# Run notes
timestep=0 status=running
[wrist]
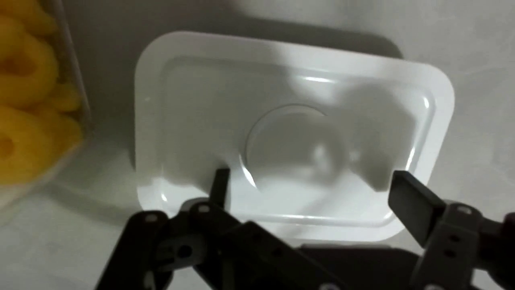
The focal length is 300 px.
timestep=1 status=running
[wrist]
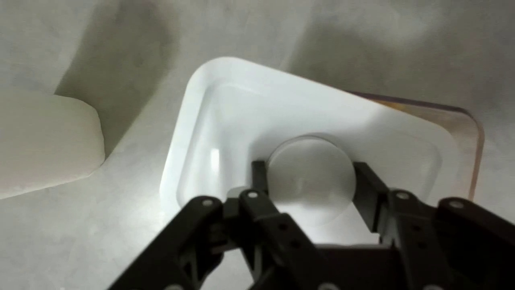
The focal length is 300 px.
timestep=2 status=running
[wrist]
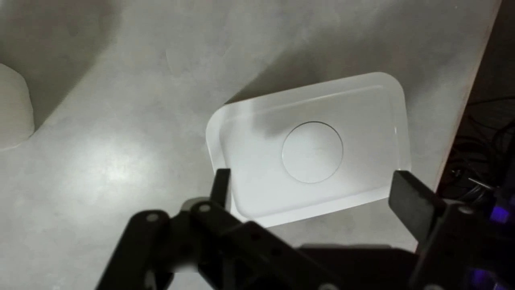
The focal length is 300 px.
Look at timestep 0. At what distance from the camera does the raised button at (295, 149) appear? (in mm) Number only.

177

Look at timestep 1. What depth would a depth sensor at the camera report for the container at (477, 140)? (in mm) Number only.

349

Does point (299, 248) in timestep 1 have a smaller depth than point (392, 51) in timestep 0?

yep

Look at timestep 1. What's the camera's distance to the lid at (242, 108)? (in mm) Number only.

170

